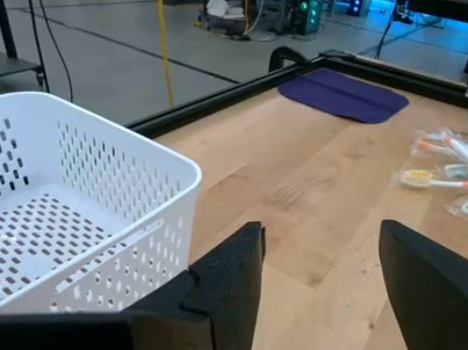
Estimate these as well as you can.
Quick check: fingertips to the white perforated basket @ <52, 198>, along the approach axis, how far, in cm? 19.2 cm
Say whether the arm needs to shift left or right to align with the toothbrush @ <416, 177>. right
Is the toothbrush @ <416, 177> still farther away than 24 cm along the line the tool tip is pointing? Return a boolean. true
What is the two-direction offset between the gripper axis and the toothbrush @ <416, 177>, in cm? right 13.8 cm, then down 9.9 cm
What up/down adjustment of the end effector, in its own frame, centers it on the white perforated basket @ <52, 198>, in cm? down 7.7 cm
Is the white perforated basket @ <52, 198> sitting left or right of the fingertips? left
